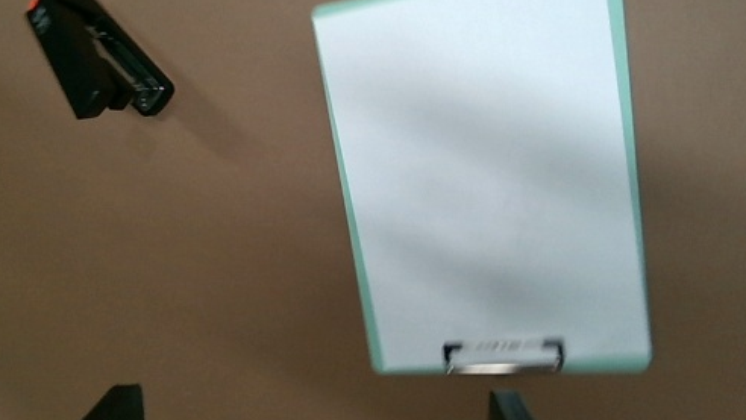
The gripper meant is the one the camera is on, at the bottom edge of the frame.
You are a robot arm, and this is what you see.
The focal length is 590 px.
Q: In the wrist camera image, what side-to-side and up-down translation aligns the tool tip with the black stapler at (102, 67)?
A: left: 18.5 centimetres, then up: 12.1 centimetres
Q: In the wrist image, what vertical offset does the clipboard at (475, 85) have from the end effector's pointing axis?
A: up: 10.5 centimetres
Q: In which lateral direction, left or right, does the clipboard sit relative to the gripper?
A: right
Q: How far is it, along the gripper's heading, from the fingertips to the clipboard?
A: 28.4 centimetres
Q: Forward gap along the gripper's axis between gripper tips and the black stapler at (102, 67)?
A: 30.4 centimetres
